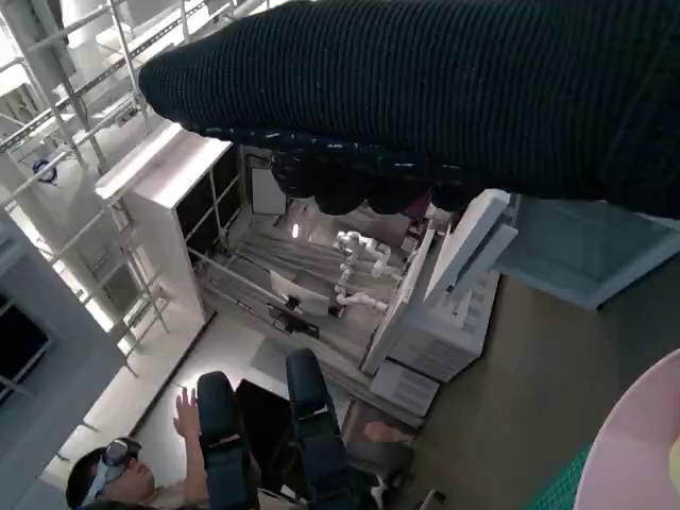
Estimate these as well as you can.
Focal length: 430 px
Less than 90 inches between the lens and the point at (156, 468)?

no

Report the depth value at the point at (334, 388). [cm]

about 431 centimeters

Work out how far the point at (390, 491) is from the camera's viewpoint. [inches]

about 144 inches

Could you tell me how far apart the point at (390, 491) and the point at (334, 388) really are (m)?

about 1.06 meters

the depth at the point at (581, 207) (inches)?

about 74 inches

